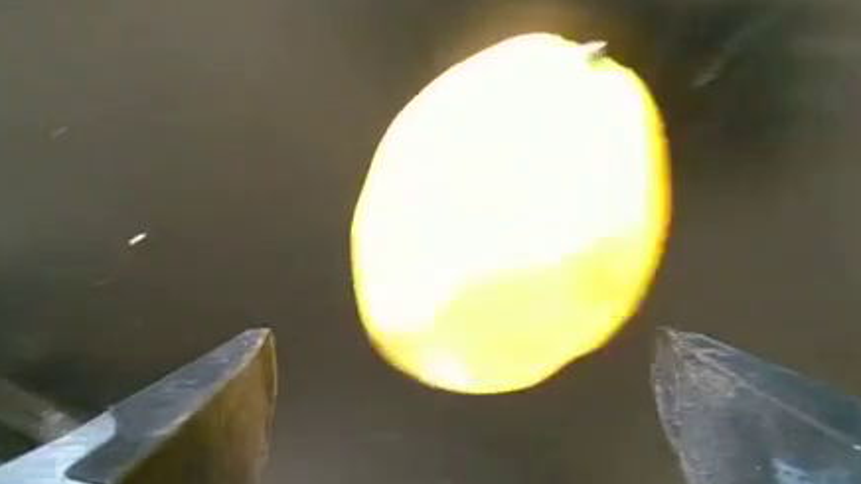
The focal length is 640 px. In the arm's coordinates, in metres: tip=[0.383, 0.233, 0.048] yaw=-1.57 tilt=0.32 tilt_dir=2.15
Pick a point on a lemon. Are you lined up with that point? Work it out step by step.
Lemon: pixel (512, 210)
Spot straight below the gripper: (488, 315)
Gap right in the picture ≈ 0.002 m
Gap up in the picture ≈ 0.019 m
Picture right, in the arm's axes = (cos(yaw), sin(yaw)) = (cos(-1.57), sin(-1.57)) = (0.001, -1.000)
Picture up, in the arm's axes = (-sin(yaw), cos(yaw)) = (1.000, 0.001)
Move = gap right × picture right + gap up × picture up = 0.002 × (0.001, -1.000) + 0.019 × (1.000, 0.001) = (0.019, -0.002) m
Goal = tip + move = (0.383, 0.233) + (0.019, -0.002) = (0.402, 0.231) m
Length of the move = √(0.019² + (-0.002)²) = 0.019 m
Lined up (within 0.02 m)? 0.019 < 0.02, so yes
